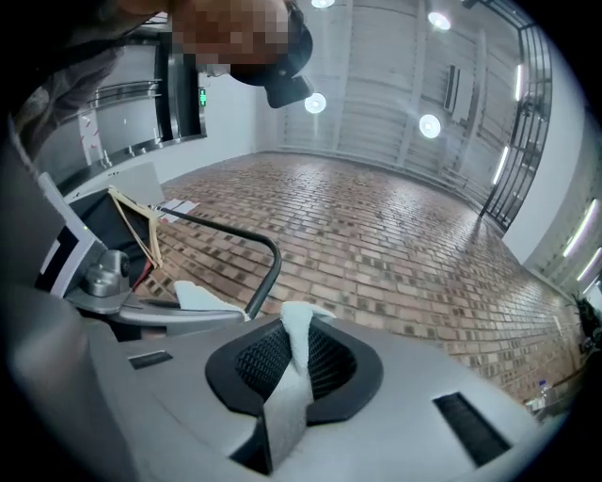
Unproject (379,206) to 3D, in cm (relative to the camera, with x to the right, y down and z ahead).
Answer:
(71.3, -31.0, 119.0)

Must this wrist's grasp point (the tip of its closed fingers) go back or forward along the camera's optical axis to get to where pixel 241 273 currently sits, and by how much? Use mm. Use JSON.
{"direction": "forward", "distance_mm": 463}

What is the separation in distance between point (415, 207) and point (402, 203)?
17.0 cm

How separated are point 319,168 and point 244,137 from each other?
2.258 m

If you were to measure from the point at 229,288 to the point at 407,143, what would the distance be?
4.923 meters

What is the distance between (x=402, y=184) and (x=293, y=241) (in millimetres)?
2365

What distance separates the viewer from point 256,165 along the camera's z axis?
84.34 inches

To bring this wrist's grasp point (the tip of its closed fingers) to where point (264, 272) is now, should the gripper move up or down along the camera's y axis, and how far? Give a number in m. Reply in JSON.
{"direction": "down", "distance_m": 0.084}

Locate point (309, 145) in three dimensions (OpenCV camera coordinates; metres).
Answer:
(0.248, -2.884, 3.838)

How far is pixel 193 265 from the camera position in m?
0.575

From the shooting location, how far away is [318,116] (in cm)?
327.2

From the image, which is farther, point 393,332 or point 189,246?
point 189,246

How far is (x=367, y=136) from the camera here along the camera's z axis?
3254 millimetres

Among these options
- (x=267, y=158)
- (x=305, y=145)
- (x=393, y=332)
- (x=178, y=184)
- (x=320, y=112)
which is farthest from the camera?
(x=305, y=145)

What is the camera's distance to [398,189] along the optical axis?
5.737 ft

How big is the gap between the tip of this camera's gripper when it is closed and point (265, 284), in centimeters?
21.0

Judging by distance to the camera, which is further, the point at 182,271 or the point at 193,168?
the point at 193,168

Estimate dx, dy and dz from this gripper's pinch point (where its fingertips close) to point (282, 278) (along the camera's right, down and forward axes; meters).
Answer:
(-0.072, 0.103, 0.464)

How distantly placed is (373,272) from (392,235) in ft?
1.313

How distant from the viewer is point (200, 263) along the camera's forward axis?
1.927ft

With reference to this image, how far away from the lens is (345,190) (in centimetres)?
141.9

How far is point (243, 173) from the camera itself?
1.727 meters

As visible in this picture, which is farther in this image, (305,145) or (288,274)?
(305,145)

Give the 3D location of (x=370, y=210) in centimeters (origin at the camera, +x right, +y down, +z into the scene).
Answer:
(57.1, -25.1, 110.7)

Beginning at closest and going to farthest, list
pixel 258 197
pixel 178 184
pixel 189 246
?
pixel 189 246, pixel 258 197, pixel 178 184

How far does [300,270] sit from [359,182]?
165.9 centimetres

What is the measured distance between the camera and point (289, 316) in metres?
0.084
